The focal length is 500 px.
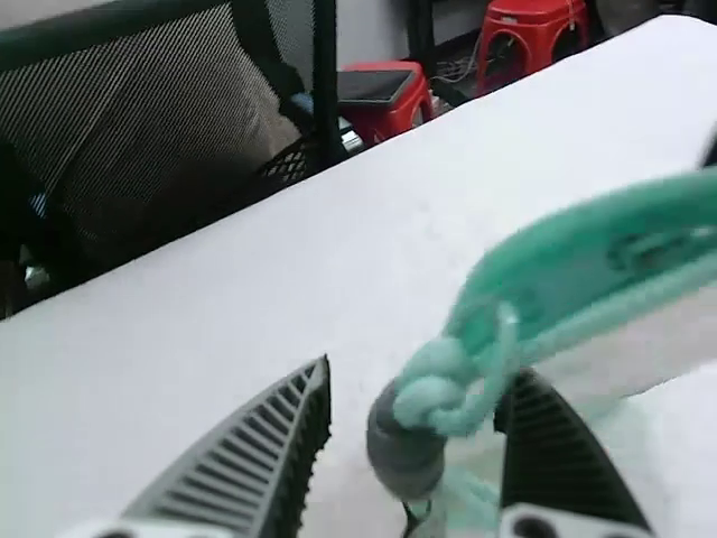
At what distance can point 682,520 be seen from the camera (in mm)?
228

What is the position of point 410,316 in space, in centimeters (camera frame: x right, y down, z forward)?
(3.5, 3.2, 34.7)

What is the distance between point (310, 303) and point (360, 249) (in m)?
0.064

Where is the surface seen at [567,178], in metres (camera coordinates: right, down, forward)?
(0.173, -0.076, 0.424)

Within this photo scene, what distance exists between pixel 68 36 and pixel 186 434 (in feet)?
1.241

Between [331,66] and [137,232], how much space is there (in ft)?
1.045

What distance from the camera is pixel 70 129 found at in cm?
52.1

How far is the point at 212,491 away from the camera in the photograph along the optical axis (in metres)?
0.084

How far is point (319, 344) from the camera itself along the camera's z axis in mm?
346

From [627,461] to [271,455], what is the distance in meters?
0.227

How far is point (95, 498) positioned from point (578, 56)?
0.621 m

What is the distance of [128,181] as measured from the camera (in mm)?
588

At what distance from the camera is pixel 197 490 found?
0.084 m

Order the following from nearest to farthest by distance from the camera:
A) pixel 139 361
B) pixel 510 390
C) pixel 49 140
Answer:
pixel 510 390 < pixel 139 361 < pixel 49 140

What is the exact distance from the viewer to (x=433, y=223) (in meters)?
0.415

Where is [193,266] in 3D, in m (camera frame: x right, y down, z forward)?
(-0.143, -0.003, 0.434)

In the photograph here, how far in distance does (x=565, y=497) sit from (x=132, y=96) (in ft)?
1.850

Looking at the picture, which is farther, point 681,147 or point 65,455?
point 681,147

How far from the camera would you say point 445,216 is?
0.418 m

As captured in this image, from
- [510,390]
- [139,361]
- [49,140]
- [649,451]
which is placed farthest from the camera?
[49,140]

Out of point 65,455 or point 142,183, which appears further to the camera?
point 142,183

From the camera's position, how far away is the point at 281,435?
9.9 cm

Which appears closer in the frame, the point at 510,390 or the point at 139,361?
the point at 510,390
